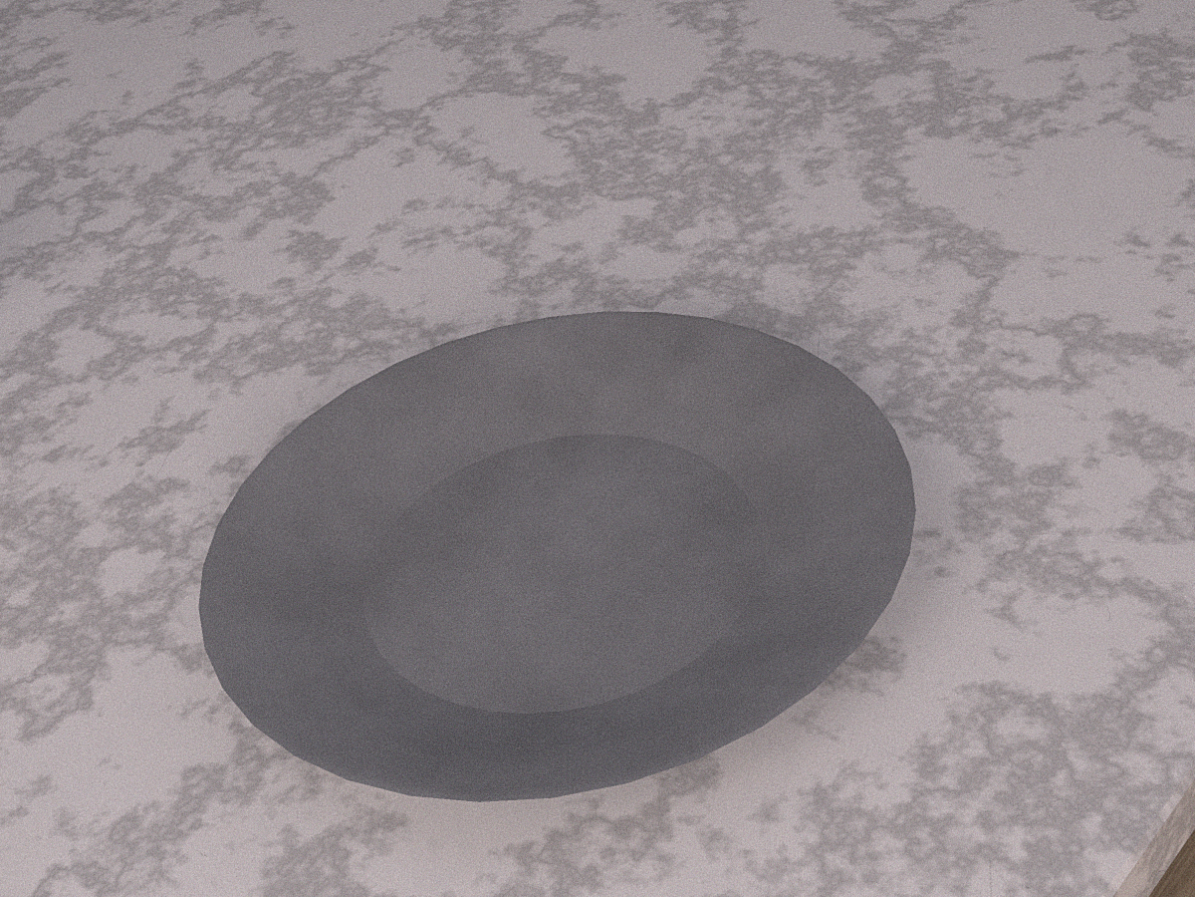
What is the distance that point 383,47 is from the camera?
3.174ft

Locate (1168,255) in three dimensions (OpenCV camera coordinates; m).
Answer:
(0.231, -0.078, 0.688)

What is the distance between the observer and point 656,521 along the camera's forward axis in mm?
605

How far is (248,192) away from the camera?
857 millimetres

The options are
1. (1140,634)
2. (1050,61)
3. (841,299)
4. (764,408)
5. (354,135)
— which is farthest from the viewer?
(354,135)

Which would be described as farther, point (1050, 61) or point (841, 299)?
point (1050, 61)

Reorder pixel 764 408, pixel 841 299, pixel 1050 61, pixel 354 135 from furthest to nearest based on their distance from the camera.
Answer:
1. pixel 354 135
2. pixel 1050 61
3. pixel 841 299
4. pixel 764 408

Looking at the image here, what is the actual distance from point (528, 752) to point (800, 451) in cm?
16.0

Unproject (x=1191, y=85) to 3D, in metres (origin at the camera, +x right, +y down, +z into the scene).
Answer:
(0.276, -0.169, 0.790)

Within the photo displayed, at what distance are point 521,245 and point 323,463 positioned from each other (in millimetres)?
180

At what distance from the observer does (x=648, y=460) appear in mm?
632

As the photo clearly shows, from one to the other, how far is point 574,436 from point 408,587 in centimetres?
9.5

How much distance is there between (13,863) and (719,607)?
23.9 centimetres

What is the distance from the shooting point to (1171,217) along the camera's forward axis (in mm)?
709

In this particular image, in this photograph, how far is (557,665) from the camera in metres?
0.56

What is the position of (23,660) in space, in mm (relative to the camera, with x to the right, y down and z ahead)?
(-205, 76, 607)

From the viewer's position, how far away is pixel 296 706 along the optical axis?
21.30 inches

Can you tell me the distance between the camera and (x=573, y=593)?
1.912ft

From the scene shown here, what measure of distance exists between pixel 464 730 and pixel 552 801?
38 mm

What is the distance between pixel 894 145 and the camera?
31.15 inches

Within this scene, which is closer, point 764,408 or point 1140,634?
point 1140,634

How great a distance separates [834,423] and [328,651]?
0.639 feet

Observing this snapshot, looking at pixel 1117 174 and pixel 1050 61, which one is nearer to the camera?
pixel 1117 174
